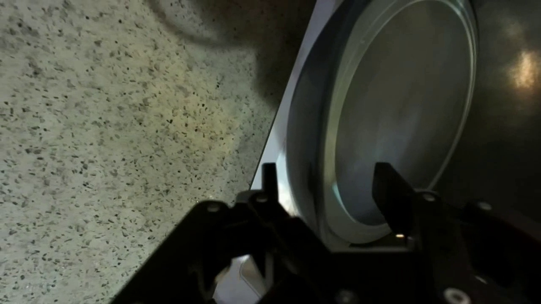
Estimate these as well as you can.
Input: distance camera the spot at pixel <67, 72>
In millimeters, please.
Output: 234 mm.
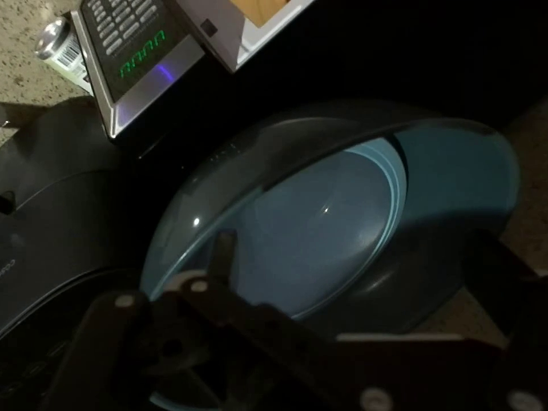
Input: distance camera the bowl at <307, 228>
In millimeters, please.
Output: 374 mm.
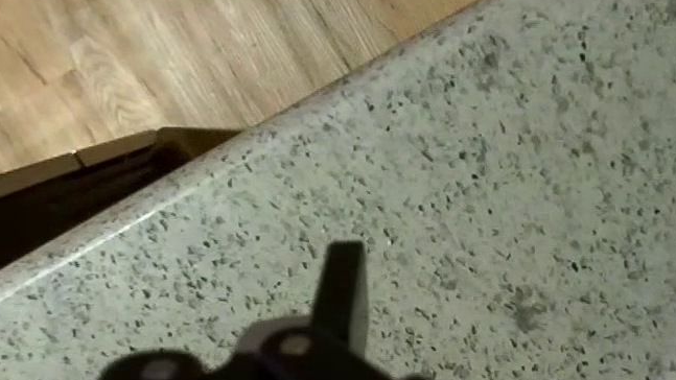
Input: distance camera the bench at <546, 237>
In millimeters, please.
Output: 298 mm.
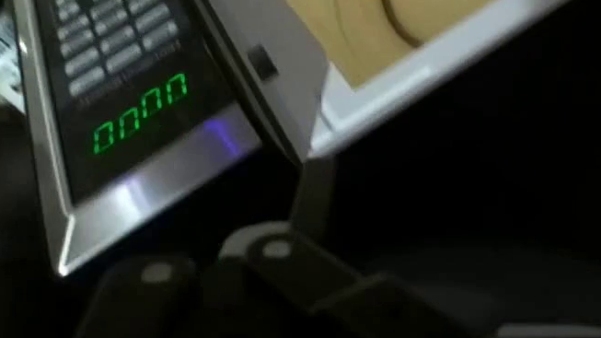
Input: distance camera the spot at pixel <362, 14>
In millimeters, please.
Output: 511 mm.
